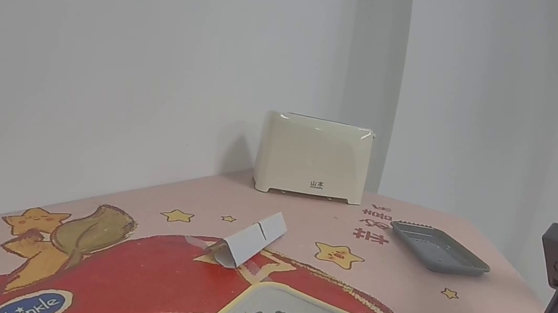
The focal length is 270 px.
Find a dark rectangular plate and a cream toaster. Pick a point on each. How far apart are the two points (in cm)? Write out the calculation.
Dark rectangular plate: pixel (438, 247), depth ≈ 39.2 cm
Cream toaster: pixel (314, 155), depth ≈ 53.8 cm
Offset across the image ≈ 24.1 cm
Depth offset = 53.8 - 39.2 = 14.6 cm
Straight-line distance = sqrt(offset across the image^2 + depth offset^2) = sqrt(24.1^2 + 14.6^2) = 28.2 cm
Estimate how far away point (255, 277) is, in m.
0.246
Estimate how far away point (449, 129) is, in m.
1.138
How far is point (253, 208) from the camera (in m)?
0.435
